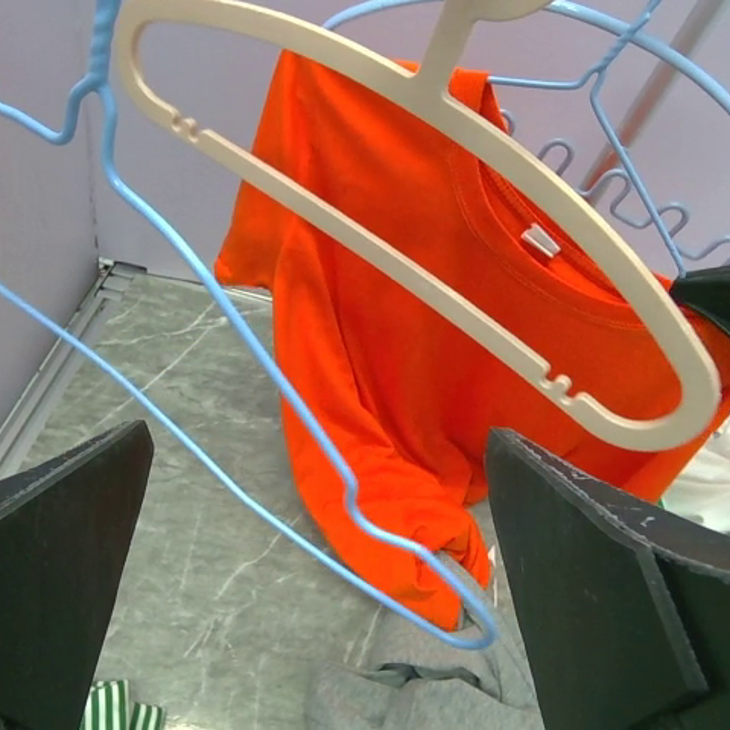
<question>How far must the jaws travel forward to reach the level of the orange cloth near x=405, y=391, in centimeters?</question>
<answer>Around 26.5 cm.</answer>
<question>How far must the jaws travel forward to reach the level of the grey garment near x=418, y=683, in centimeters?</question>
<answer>Around 2.8 cm.</answer>
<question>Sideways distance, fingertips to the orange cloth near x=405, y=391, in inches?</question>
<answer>Right by 2.5 in.</answer>
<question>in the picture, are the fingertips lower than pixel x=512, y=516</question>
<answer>No.</answer>
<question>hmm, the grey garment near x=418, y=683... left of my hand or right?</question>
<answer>Right.</answer>
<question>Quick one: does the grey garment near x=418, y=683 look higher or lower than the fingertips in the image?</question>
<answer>Lower.</answer>
